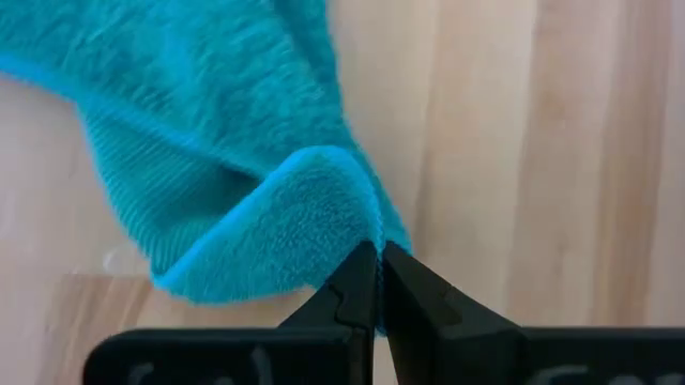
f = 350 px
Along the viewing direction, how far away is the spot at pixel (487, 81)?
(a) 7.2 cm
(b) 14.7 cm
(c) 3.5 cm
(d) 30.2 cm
(b)
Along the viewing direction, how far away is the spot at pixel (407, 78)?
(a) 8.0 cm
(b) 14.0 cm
(b)
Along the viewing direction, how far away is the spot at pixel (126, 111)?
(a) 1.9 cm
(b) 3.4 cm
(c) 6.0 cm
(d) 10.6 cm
(d)
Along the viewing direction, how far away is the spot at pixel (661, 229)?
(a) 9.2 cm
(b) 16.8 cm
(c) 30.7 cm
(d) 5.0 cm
(b)
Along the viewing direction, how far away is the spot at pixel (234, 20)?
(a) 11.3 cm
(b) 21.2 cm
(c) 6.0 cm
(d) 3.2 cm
(a)
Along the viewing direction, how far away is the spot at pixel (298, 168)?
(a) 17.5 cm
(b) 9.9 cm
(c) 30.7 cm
(b)
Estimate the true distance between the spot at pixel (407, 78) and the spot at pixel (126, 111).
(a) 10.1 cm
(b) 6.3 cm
(a)
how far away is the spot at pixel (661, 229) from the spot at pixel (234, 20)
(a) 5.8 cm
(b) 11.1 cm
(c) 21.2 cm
(c)
